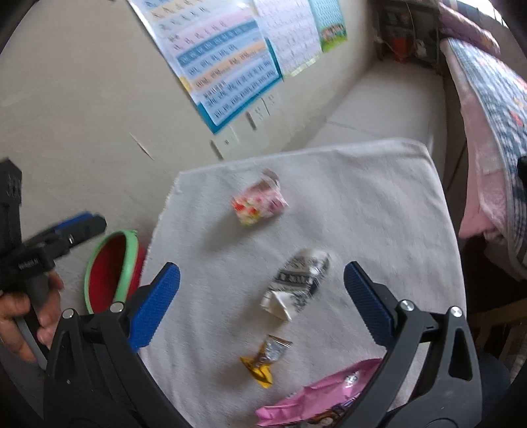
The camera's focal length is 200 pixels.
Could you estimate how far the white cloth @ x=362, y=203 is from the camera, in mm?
275 mm
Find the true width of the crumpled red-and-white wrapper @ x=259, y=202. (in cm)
7.7 cm
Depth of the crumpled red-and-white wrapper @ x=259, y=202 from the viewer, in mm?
295 mm
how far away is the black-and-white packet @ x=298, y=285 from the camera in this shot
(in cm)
21.1 cm
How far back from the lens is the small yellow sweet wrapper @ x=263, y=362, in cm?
17.2 cm
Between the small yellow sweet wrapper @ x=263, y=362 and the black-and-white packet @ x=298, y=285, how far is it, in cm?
9.8 cm
